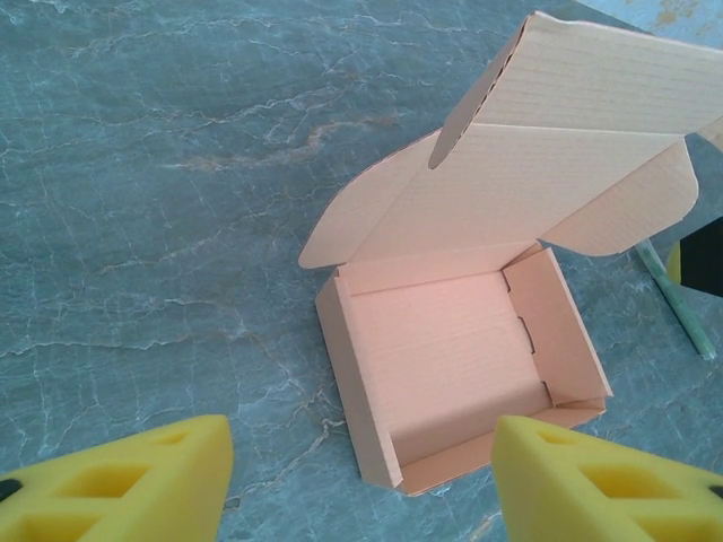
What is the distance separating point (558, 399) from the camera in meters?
0.291

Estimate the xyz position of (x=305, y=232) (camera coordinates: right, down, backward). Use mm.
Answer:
(-30, -24, -269)

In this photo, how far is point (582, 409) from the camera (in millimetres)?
277

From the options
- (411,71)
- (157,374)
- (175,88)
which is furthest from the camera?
(411,71)

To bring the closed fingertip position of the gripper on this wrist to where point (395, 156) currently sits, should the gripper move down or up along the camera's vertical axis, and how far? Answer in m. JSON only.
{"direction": "up", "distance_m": 0.072}

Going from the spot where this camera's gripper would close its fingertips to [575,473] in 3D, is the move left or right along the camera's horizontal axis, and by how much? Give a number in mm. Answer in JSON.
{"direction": "right", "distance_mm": 32}

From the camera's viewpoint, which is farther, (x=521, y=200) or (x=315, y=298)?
(x=315, y=298)

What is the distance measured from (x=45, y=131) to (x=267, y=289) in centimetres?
14.0

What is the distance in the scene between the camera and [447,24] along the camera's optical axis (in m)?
0.409

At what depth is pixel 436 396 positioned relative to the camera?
26.4cm

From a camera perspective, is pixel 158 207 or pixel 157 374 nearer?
pixel 157 374

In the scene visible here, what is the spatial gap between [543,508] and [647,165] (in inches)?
7.97

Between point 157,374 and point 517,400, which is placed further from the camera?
point 517,400

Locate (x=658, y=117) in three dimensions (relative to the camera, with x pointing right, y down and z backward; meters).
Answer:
(0.121, -0.062, -0.176)

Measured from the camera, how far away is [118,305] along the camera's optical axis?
0.699 feet

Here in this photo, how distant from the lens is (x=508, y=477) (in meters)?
0.085

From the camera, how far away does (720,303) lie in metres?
0.427

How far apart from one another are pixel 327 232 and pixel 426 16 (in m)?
0.326

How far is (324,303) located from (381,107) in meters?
0.174

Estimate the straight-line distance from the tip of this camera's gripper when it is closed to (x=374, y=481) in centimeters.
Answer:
14.0

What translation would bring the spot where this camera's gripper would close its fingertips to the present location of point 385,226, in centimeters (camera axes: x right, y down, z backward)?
(1.2, -5.4, -9.8)

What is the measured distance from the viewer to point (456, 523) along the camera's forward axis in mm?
242

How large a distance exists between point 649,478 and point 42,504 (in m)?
0.087

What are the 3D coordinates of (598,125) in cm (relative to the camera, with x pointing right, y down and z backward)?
(9.2, -5.6, -16.8)

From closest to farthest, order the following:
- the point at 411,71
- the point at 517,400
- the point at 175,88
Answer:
1. the point at 175,88
2. the point at 517,400
3. the point at 411,71

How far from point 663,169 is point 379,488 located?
213 millimetres

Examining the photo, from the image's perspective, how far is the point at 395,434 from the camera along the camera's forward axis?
245 mm
